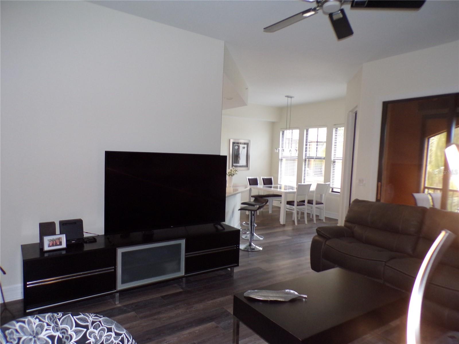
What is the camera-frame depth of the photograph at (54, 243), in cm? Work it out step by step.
Edges: (43, 243), (65, 241)
Real size across the line of sight ≈ 21.8 cm
Apparent size = √((65 - 43)² + (243 - 241)²) = 22 px
Focal length ≈ 320 px
Distance = focal length · real size / apparent size = 320 · 21.8 / 22 = 317.1 cm
